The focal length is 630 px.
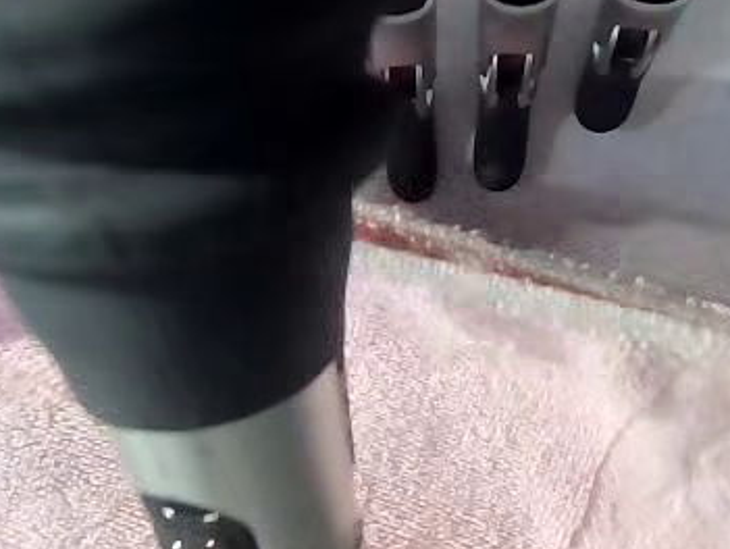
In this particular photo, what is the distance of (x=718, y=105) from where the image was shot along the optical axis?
0.425 feet

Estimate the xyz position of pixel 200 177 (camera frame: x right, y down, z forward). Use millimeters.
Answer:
(-13, -8, 51)

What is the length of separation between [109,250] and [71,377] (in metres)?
0.018

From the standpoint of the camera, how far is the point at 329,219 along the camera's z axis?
0.199 ft

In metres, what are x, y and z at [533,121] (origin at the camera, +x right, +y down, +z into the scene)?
(0.037, -0.034, 0.139)

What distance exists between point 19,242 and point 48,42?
0.017 m

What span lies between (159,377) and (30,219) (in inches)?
0.72

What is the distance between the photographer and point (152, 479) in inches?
2.65

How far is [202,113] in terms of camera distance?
4.8 centimetres

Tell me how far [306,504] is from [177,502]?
0.014m

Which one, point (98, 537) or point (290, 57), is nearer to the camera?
point (290, 57)

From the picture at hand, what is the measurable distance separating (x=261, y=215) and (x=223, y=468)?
0.028 metres

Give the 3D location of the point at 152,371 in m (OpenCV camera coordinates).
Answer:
(-0.020, 0.009, 0.060)

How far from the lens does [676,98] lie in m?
0.130

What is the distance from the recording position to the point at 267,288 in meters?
0.058

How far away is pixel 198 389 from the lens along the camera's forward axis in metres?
0.062

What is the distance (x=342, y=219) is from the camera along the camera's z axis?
0.063 m

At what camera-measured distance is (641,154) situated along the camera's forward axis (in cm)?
13.7

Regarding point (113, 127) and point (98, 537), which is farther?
point (98, 537)
